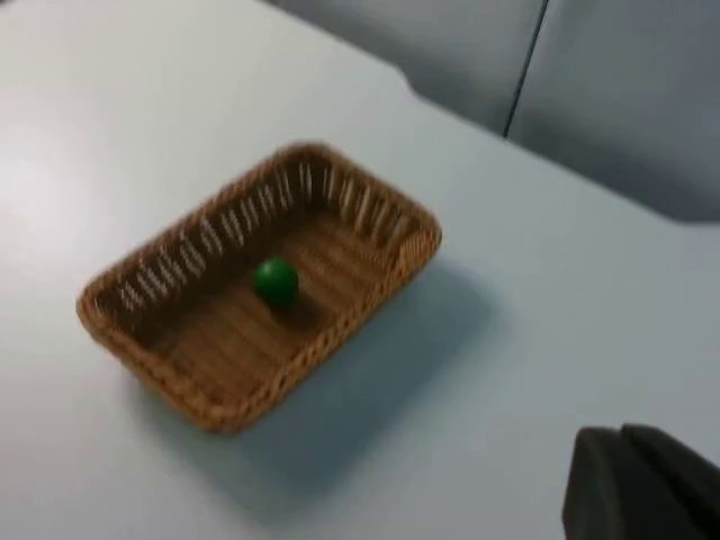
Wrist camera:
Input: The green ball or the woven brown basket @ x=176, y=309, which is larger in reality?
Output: The woven brown basket
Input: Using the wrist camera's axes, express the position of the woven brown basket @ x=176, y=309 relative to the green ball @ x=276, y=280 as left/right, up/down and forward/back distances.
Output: 9.6 cm left; 2.7 cm down; 2.0 cm forward
